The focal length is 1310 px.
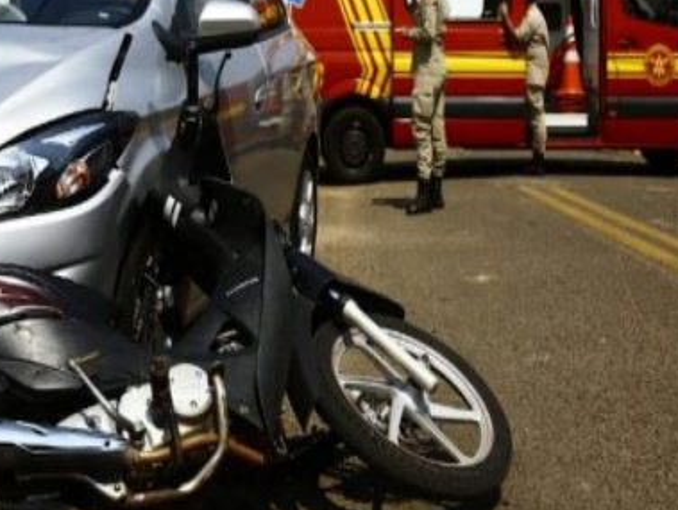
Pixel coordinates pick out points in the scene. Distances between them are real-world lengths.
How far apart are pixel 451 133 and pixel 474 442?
9024mm

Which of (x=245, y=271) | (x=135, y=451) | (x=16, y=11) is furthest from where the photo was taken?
(x=16, y=11)

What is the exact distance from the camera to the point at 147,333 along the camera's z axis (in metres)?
3.77

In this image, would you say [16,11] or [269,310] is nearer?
[269,310]

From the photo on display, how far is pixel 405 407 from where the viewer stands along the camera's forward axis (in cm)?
378

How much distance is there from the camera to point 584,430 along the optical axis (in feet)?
14.8

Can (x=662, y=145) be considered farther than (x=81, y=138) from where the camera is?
Yes

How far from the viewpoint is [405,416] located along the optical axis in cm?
383

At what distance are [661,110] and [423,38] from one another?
4158 mm

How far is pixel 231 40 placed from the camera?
4.57 m

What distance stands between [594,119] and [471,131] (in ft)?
4.50

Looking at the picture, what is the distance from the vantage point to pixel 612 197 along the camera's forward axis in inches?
444

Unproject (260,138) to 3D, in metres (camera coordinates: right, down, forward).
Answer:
(-0.33, -0.49, 5.46)

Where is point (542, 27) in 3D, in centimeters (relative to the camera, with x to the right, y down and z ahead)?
(191, -213, 1229)

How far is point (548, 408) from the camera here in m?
4.76

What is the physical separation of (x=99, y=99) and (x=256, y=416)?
3.31ft

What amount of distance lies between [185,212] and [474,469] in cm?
107

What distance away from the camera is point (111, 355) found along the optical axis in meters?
3.03

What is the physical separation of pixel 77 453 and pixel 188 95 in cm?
167

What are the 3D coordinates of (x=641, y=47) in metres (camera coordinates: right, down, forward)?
(2.94, -2.03, 12.91)

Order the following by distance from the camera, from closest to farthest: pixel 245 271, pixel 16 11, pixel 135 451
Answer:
pixel 135 451
pixel 245 271
pixel 16 11

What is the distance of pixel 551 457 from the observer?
13.9ft
